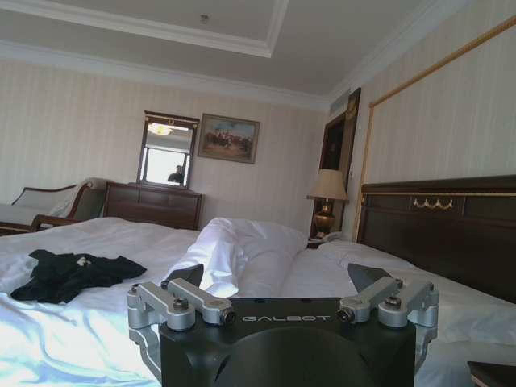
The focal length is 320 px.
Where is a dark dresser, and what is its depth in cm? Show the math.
Location: (169, 207)
Endpoints: (105, 200), (199, 211)
Size in the image = sqrt((199 - 105)^2 + (211 - 200)^2) = 95 px
Real size: about 112.0 cm
Distance from the camera = focal length * real size / size in the image = 320 * 112.0 / 95 = 377.3 cm
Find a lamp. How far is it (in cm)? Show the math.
Location: (328, 187)
Endpoints: (322, 169), (333, 224)
Size in the image = sqrt((333 - 322)^2 + (224 - 169)^2) = 56 px
Real size: about 56.8 cm
Distance from the camera = focal length * real size / size in the image = 320 * 56.8 / 56 = 324.6 cm
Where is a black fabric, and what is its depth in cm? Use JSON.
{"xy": [60, 276], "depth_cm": 91.4}
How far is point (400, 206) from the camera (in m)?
2.19
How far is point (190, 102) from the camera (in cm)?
431.0
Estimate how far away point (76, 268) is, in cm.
97.7
